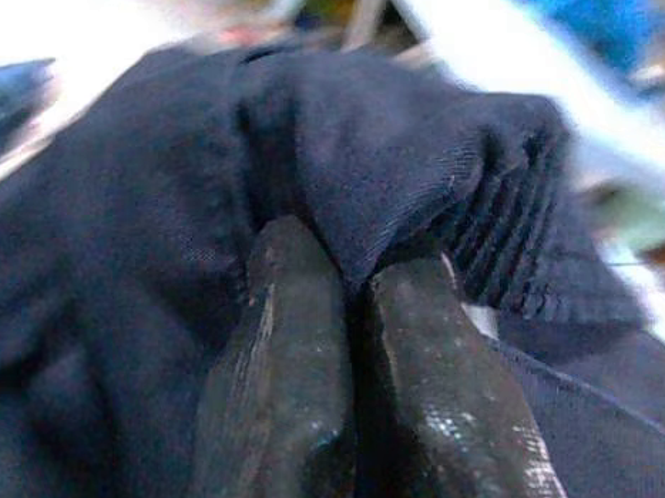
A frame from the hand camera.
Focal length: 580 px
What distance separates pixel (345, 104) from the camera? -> 0.087 m
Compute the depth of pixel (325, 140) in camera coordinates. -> 0.081 m
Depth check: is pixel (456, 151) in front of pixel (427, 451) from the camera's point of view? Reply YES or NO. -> NO
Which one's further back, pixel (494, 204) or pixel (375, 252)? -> pixel (494, 204)
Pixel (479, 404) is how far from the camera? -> 0.054 m
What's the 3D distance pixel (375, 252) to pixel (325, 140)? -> 0.020 m
